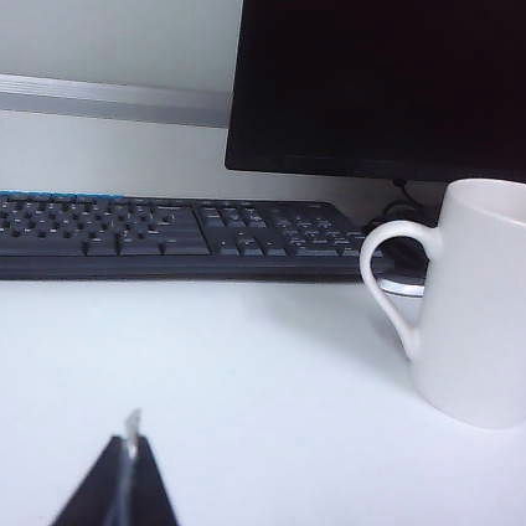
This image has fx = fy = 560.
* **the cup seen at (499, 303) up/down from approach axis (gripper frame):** Down 0.092 m
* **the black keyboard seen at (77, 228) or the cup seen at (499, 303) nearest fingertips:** The cup
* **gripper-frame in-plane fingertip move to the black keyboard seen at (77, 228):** Left 0.079 m / down 0.134 m
